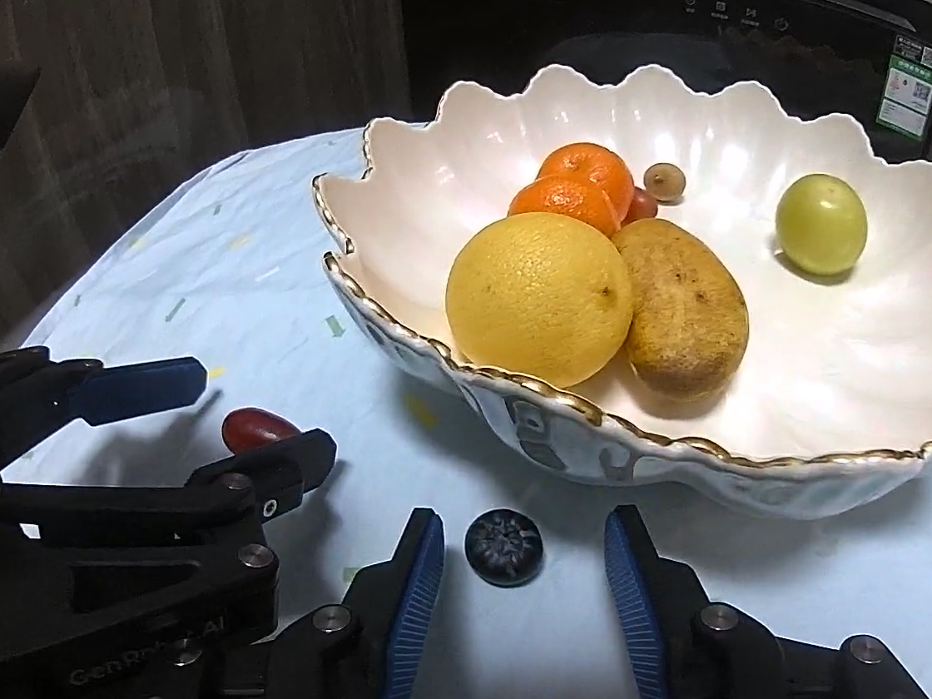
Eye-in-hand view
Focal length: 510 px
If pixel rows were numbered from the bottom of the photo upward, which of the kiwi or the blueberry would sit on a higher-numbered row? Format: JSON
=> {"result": "the kiwi"}
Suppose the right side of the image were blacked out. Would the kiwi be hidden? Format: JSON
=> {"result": "yes"}
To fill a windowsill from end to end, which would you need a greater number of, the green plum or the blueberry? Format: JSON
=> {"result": "the blueberry"}
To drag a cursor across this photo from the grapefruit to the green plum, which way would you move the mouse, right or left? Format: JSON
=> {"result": "right"}
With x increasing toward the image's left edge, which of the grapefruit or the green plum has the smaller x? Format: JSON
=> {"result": "the green plum"}
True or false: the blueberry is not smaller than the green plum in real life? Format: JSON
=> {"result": "false"}
